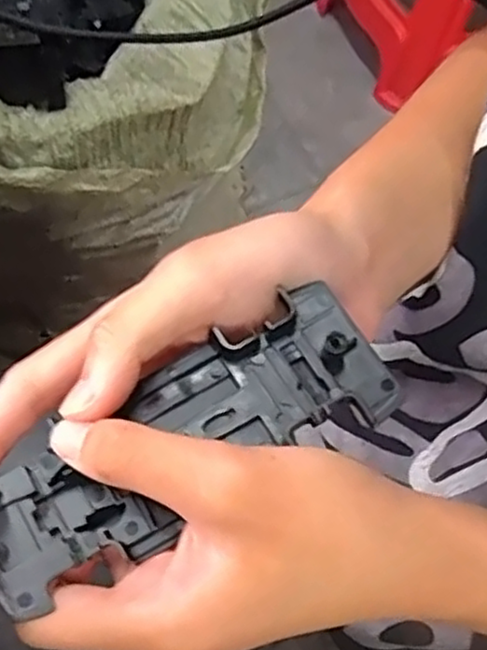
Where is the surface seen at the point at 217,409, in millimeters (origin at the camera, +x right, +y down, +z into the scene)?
(-8, 26, 201)

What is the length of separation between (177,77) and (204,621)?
60.9 centimetres

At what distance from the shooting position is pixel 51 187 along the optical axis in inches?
25.11

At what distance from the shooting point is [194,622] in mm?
161

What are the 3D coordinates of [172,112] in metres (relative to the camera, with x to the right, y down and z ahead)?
(-0.070, -0.186, 0.676)

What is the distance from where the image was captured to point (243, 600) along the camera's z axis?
0.540 ft

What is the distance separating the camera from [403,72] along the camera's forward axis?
1.397m

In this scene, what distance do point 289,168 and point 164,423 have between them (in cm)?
117.2

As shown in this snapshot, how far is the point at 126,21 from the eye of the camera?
66.4cm

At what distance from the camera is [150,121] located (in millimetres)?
670

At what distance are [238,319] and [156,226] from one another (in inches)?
23.70

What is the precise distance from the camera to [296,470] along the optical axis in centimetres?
17.1

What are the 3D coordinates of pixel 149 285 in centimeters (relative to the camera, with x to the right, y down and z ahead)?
(-2.8, -1.0, 20.1)

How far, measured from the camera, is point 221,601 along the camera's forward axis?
0.164 meters

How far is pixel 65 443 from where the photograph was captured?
18.6 cm
